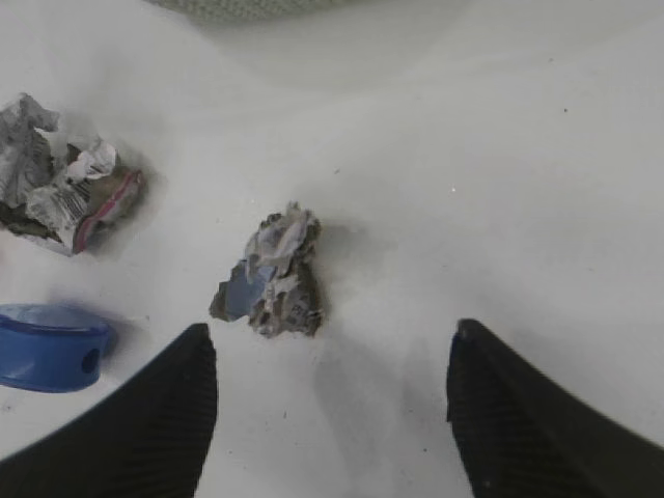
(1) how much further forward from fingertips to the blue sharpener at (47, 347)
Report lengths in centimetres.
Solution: 2.3 centimetres
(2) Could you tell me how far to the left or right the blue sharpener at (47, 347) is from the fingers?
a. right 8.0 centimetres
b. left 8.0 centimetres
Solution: b
